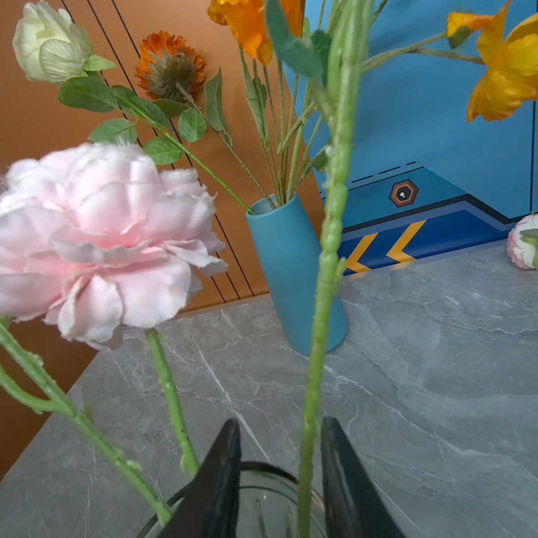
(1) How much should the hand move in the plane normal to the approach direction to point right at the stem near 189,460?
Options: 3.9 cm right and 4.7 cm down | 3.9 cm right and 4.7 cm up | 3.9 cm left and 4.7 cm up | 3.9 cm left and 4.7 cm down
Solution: 3.9 cm left and 4.7 cm down
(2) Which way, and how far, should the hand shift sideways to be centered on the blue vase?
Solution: 0.7 cm right
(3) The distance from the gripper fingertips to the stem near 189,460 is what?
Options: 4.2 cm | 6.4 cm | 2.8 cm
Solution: 6.4 cm
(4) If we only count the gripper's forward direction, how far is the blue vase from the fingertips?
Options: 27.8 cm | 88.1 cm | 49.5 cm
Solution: 27.8 cm
